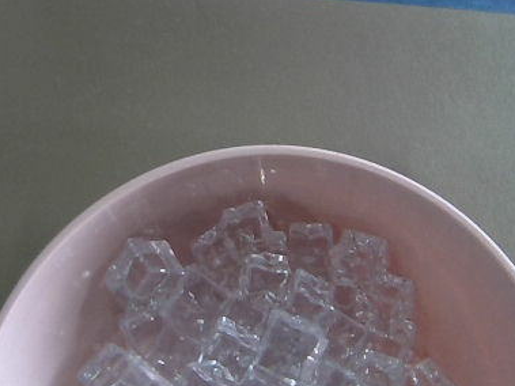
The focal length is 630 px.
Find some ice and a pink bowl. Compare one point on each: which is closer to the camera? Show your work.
Ice: at (146, 273), depth ≈ 26.7 cm
Pink bowl: at (484, 325), depth ≈ 23.7 cm
Depths: 23.7 < 26.7
Closer to the camera: pink bowl
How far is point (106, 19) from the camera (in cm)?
32.1
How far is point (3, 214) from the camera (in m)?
0.308
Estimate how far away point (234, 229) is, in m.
0.273
